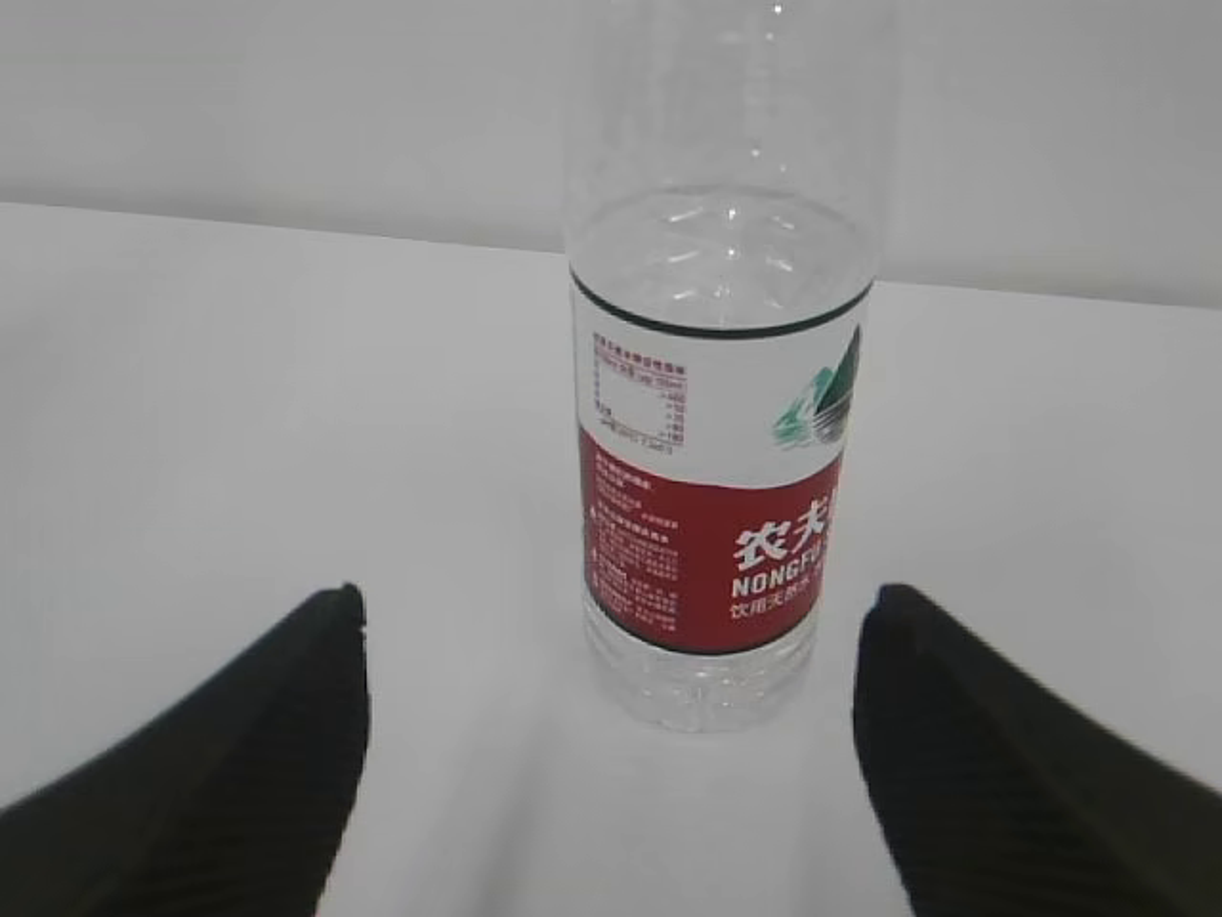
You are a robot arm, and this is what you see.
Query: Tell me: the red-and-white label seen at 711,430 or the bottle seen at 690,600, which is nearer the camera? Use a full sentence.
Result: Between the red-and-white label seen at 711,430 and the bottle seen at 690,600, the one more in the foreground is the red-and-white label.
